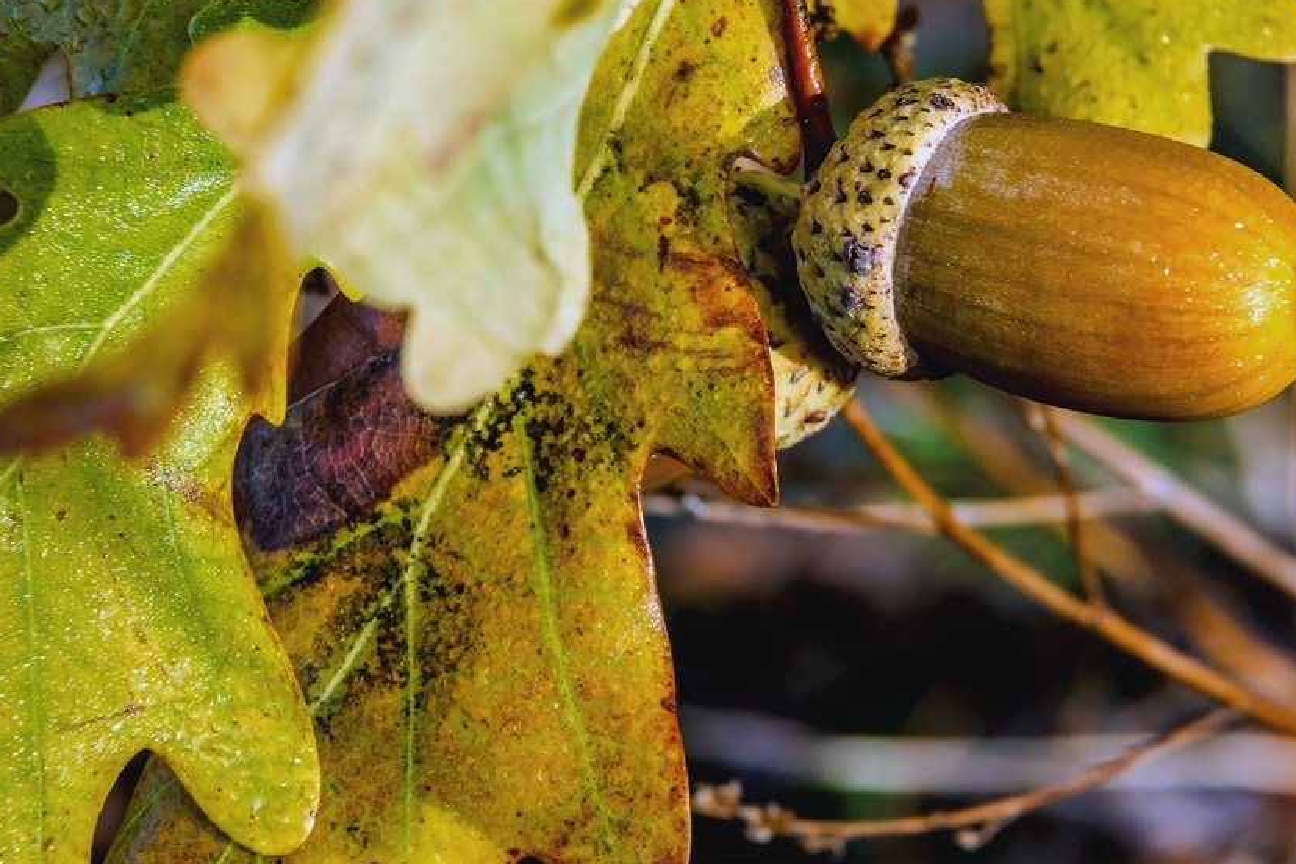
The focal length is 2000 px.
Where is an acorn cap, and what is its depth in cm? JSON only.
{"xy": [876, 216], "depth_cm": 11.0}
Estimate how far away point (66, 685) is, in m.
0.104
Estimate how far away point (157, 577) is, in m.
0.105
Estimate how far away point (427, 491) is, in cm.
11.0
